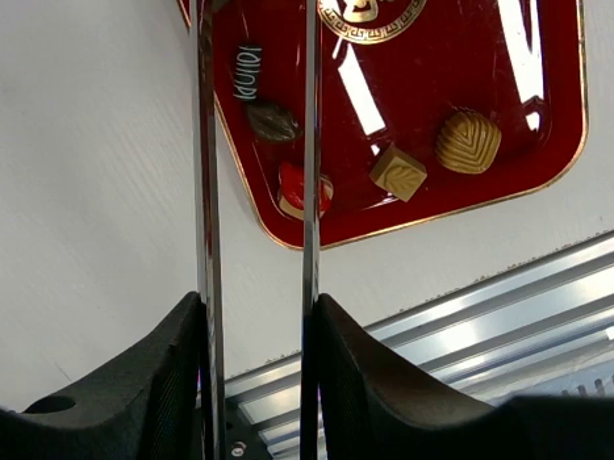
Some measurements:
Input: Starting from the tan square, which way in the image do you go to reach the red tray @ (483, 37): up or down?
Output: up
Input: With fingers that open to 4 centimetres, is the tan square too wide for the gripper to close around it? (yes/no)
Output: No.
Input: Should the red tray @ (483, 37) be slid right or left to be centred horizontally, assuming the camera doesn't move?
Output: left
